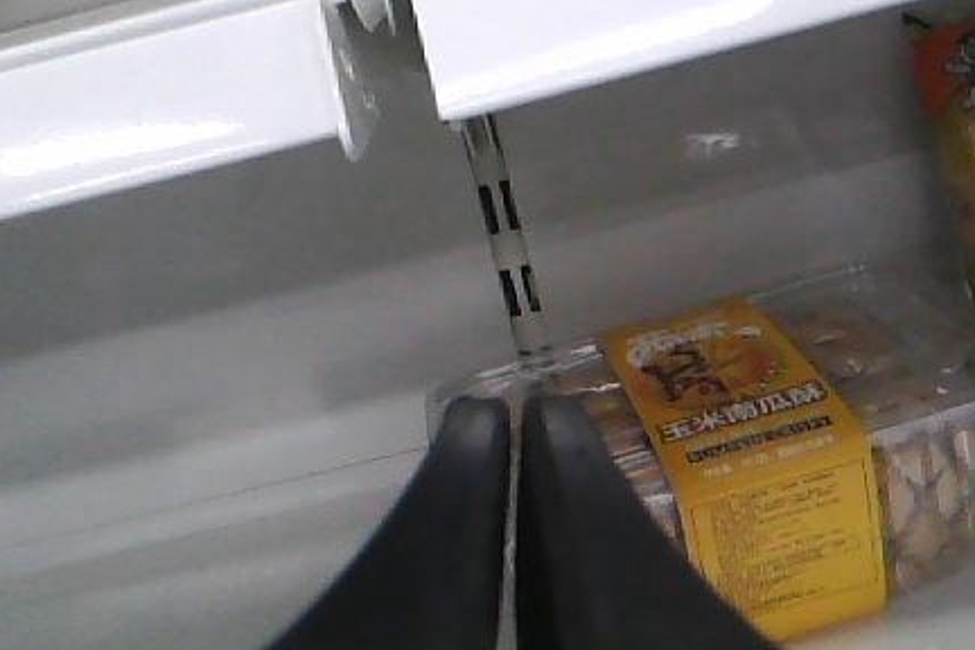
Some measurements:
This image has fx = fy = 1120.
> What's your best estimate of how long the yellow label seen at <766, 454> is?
approx. 14.5 centimeters
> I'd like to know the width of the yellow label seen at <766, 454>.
approx. 6.9 centimeters
